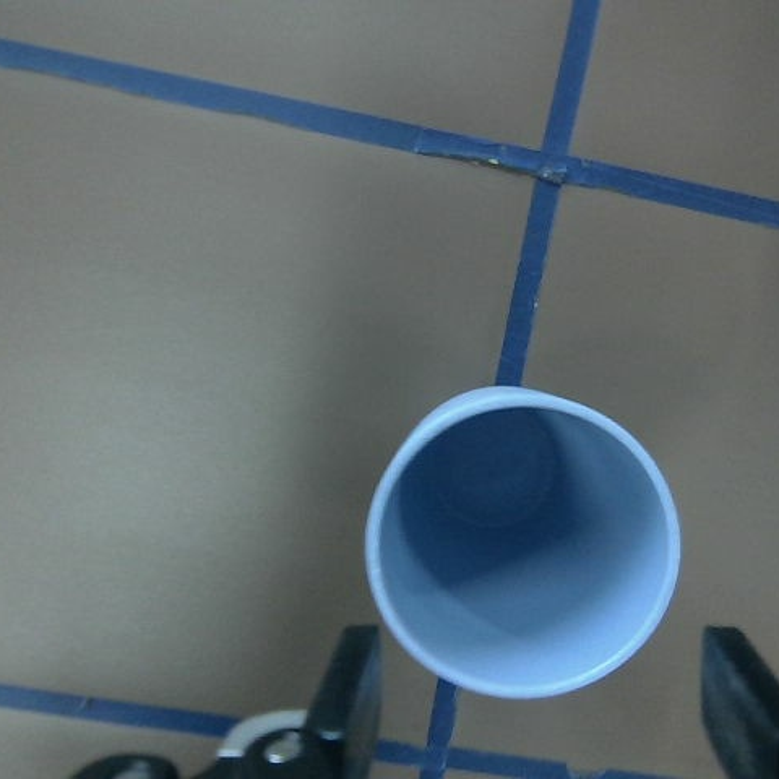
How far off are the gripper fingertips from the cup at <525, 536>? 12.2 cm.
